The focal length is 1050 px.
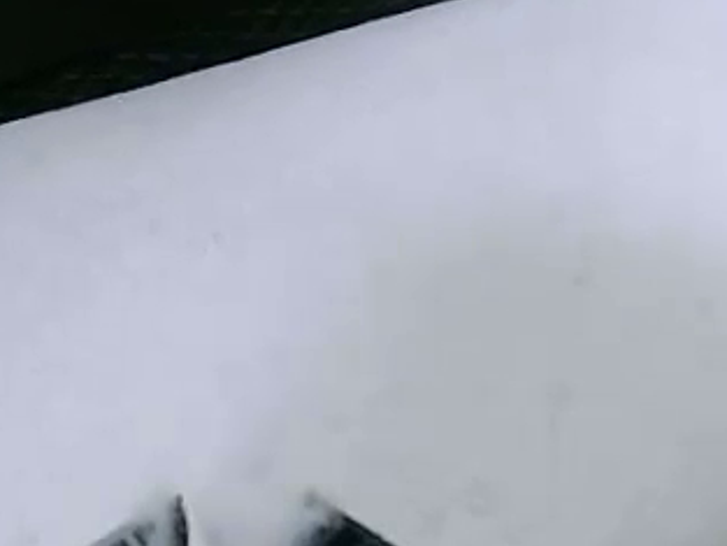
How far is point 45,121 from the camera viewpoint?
1.286 ft

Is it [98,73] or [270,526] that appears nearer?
[270,526]

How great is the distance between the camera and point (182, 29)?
63.6 cm

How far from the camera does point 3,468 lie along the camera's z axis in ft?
0.934

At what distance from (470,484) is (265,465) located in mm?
54

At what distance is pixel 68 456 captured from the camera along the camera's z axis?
28.5cm

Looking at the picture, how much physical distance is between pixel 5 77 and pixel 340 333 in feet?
1.410

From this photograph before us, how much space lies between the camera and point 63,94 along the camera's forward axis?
0.644 m

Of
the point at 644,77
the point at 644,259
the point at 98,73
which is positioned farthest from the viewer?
the point at 98,73

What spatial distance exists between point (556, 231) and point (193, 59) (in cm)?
37.6

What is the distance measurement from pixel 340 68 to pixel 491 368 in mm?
148

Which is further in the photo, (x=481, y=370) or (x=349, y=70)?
(x=349, y=70)

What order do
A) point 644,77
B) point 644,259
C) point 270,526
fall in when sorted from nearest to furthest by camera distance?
point 270,526, point 644,259, point 644,77

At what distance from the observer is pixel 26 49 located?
0.630 metres

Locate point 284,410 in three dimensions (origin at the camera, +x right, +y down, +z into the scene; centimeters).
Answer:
(-2.2, 3.8, 28.9)

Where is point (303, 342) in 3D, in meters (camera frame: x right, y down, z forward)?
(-0.018, 0.020, 0.305)

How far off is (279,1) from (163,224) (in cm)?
32.9

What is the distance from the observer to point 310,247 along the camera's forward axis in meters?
0.331

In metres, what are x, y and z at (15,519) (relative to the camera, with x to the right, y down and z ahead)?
(-0.094, 0.067, 0.273)

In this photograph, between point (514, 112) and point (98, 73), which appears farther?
point (98, 73)

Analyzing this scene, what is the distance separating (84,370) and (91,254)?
0.050 metres

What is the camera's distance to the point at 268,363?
0.301 meters

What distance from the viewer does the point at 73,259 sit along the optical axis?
0.340m
